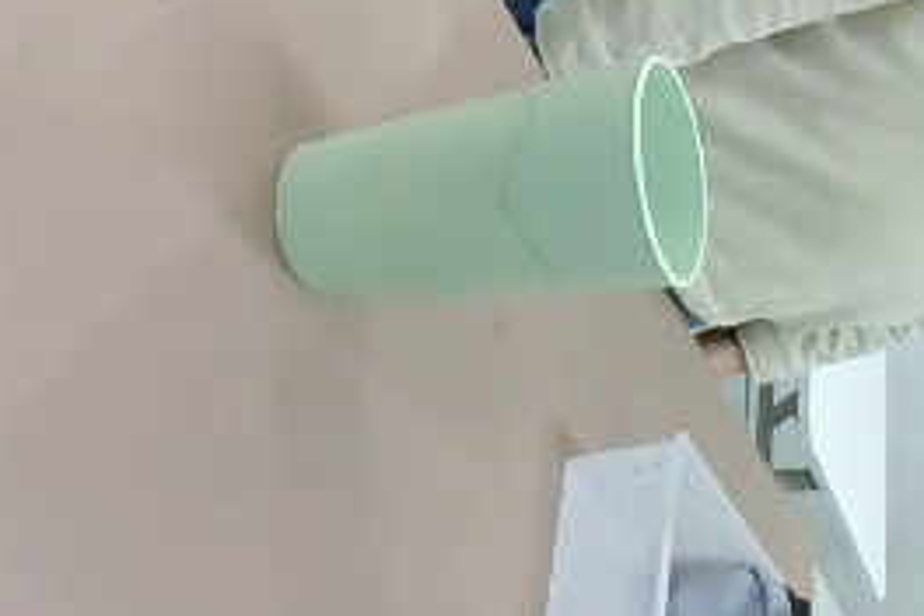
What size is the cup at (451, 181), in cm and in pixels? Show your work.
True span ~ 17.5 cm
Edge pixels: (276, 187), (706, 173)
Span in the image = sqrt((706 - 276)**2 + (187 - 173)**2) = 430 px
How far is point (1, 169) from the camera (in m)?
0.363
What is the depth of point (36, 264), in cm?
37.6
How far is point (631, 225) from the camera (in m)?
0.440
